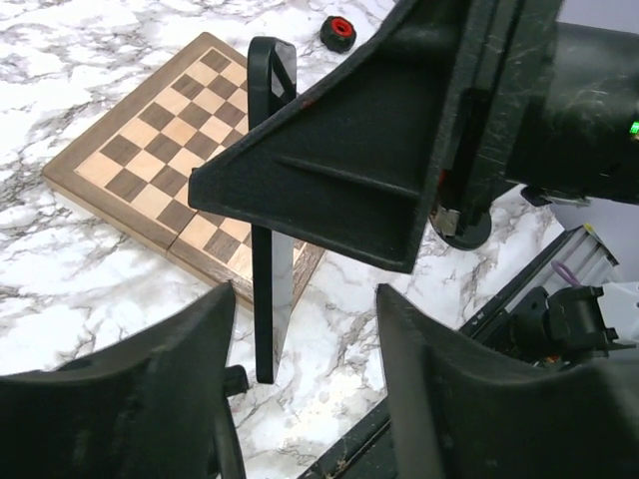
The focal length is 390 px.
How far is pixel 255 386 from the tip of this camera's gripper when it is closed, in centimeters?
29.4

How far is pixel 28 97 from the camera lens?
16.75 inches

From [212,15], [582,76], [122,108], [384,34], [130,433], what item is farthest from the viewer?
[212,15]

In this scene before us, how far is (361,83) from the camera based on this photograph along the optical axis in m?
0.110

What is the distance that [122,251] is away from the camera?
403mm

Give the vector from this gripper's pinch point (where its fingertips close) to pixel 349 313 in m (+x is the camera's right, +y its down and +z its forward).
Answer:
(0.040, 0.066, 0.327)

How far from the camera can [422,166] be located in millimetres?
114

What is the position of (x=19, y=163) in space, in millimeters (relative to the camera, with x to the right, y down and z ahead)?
(-311, -83, 397)

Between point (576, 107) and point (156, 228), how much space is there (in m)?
0.376

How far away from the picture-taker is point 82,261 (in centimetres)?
38.6

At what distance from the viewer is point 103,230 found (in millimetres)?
404

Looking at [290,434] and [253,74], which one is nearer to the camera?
[253,74]

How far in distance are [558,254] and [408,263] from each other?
0.670 metres

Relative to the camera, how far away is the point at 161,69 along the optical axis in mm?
475

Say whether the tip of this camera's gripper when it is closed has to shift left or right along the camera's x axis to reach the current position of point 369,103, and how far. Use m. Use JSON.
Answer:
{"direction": "right", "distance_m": 0.020}

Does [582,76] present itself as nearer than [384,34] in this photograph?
No

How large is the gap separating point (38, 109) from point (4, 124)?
0.119 feet

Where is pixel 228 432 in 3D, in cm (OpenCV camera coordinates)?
(-5.1, 10.1, 20.9)

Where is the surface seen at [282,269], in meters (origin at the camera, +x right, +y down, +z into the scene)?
(-0.017, 0.011, 0.165)

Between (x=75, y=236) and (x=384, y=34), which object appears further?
(x=75, y=236)

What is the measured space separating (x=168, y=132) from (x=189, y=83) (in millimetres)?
81

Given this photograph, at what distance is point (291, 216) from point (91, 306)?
33.2 centimetres

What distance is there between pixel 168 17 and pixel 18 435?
2.047 ft

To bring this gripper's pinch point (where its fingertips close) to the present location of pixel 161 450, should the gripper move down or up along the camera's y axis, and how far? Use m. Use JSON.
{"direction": "down", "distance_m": 0.024}

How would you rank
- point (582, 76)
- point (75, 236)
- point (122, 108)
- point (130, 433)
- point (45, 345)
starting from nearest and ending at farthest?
point (130, 433)
point (582, 76)
point (45, 345)
point (75, 236)
point (122, 108)

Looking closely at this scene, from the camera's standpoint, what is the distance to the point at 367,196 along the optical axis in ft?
0.396

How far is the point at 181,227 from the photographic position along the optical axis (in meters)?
0.410
